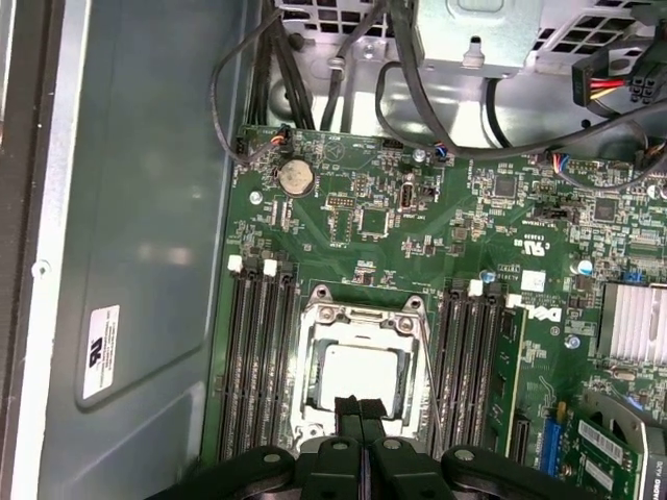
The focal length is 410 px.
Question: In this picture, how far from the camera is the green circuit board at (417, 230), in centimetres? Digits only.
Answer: 24.4

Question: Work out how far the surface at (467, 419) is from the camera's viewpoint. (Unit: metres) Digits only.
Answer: 0.239

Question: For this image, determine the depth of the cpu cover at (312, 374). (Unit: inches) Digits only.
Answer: 9.7

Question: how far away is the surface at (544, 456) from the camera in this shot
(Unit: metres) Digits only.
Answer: 0.236

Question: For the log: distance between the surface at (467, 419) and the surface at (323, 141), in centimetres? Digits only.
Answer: 18.5

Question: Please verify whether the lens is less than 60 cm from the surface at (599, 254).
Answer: yep

